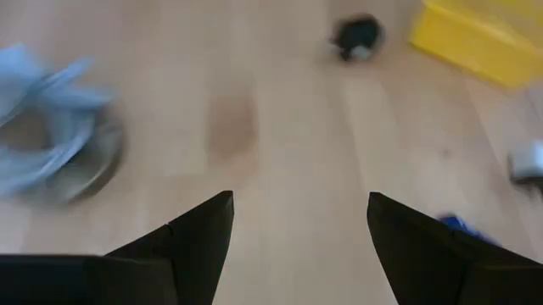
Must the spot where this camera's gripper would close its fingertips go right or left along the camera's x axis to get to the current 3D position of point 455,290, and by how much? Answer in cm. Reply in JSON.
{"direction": "right", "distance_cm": 3.1}

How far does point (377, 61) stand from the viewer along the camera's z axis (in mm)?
310

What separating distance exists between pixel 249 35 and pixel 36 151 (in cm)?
22.7

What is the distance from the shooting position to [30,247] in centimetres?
21.2

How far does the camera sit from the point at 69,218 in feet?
0.731

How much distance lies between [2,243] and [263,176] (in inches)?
8.29

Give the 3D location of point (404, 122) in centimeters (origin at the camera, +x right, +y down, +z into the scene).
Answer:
(13.4, -3.4, 28.2)

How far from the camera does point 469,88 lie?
306 millimetres

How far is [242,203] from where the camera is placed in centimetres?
23.8

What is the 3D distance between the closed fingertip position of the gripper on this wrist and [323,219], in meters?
0.138

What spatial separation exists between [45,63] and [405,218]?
351 millimetres

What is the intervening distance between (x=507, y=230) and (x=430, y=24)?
0.216m

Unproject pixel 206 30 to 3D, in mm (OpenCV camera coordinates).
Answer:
(-76, -140, 307)

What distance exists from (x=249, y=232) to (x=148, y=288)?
0.185 meters

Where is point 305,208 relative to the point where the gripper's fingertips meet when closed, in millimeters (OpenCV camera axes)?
(17, 28, 131)

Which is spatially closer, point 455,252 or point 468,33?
point 455,252

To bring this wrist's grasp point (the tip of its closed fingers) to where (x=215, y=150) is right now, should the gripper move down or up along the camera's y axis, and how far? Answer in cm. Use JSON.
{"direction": "up", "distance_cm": 2.4}

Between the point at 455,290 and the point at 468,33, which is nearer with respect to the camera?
the point at 455,290

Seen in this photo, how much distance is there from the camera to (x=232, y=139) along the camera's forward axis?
26.0 cm

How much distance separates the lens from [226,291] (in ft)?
0.695

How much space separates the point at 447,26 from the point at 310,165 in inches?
7.97

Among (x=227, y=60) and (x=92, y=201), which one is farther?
(x=227, y=60)

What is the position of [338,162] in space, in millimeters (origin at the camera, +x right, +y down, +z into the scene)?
(61, 6, 260)

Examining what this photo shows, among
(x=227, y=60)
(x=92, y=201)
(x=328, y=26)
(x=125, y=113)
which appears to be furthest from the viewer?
(x=328, y=26)

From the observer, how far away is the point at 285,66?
297mm

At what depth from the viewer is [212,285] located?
0.084 metres

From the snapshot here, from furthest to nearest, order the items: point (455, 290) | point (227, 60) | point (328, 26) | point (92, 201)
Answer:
point (328, 26) > point (227, 60) > point (92, 201) > point (455, 290)
